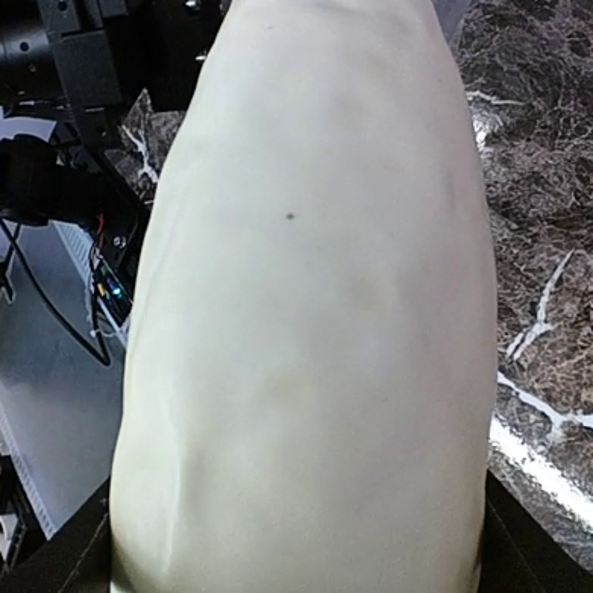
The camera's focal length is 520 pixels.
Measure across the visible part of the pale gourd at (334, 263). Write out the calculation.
Real span ≈ 6.1 cm
Endpoints: (145, 245), (493, 278)
Apparent span = √((493 − 145)² + (278 − 245)²) = 350 px
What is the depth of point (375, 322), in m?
0.072
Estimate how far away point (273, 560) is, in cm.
6.1
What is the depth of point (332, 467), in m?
0.066
